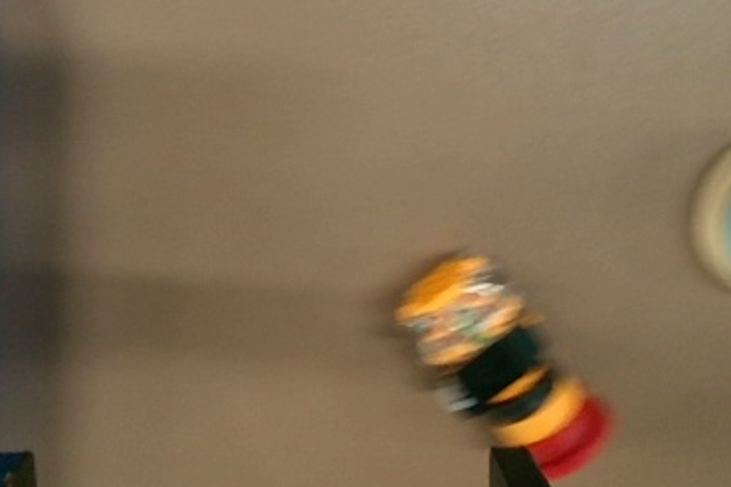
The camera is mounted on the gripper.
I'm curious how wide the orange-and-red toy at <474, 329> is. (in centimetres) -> 3.7 centimetres, roughly.
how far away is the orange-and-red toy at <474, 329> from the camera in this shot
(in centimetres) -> 25.1 centimetres from the camera.
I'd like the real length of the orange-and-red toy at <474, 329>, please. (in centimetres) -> I'd put the orange-and-red toy at <474, 329> at 8.2 centimetres.
